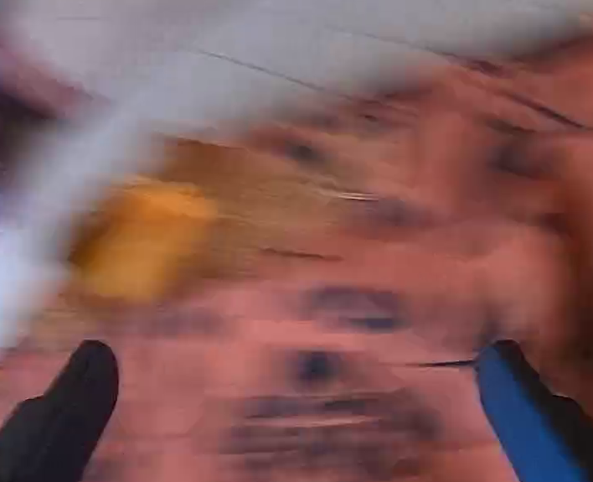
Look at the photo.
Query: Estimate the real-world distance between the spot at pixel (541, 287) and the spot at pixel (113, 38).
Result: 14.9 inches
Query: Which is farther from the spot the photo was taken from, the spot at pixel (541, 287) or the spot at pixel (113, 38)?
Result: the spot at pixel (113, 38)
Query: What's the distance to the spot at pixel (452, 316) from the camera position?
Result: 6.2 inches
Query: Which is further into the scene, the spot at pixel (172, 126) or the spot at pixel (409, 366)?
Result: the spot at pixel (172, 126)
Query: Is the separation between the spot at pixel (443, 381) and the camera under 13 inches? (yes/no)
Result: yes
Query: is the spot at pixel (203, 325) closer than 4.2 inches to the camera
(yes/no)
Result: no
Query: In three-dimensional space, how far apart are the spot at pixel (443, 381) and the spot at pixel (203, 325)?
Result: 4.6 inches
